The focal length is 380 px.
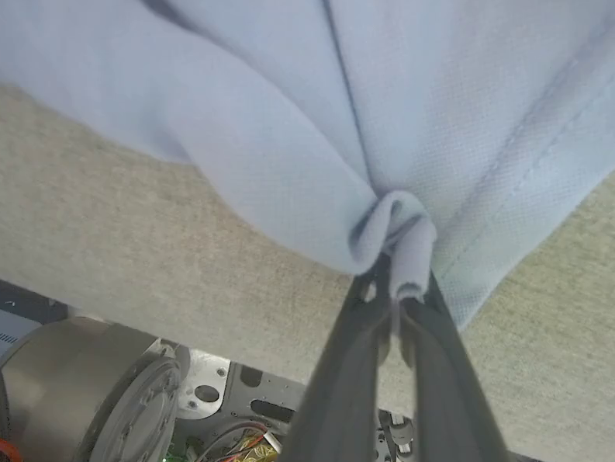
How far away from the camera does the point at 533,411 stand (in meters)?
0.114

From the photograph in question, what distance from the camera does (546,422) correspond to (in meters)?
0.116

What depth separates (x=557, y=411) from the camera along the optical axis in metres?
0.112

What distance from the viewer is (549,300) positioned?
0.099 metres

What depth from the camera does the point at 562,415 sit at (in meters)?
0.113
